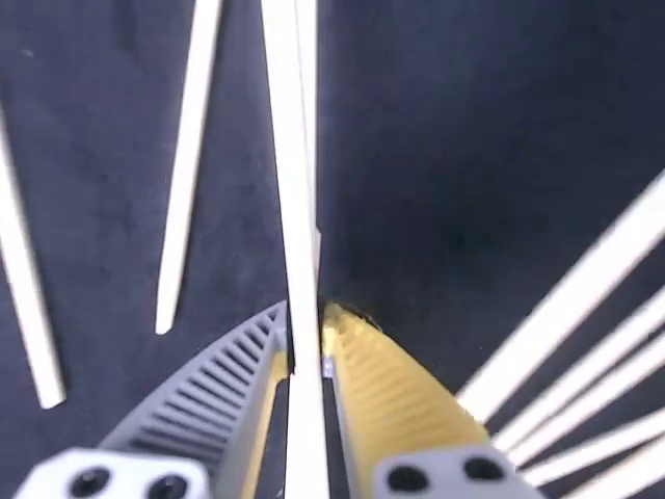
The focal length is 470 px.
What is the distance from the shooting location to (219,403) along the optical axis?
0.299ft

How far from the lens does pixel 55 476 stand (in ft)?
0.228

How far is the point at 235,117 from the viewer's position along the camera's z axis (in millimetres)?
130

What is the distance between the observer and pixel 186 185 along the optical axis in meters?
0.138

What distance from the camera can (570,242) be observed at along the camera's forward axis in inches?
5.70

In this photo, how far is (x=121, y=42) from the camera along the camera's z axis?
122 mm

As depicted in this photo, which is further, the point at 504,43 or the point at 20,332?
the point at 20,332

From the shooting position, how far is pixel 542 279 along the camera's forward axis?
0.493 ft

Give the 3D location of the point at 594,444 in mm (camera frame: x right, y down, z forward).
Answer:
(103, 75, 177)

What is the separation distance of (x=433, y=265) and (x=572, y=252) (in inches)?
1.66

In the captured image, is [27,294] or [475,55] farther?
[27,294]

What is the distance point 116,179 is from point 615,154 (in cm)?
14.3

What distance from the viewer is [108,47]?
122 mm

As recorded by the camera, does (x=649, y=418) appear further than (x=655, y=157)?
Yes

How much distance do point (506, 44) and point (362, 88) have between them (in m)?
0.038

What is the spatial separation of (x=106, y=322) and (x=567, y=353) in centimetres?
15.7

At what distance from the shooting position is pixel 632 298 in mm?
153

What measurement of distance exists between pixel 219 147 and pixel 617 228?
0.121 m

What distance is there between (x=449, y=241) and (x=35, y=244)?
12.8 cm

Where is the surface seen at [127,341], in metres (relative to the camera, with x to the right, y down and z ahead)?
(-0.066, 0.034, 0.162)

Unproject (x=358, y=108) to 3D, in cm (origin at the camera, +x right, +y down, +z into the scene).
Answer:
(1.0, -3.7, 12.9)
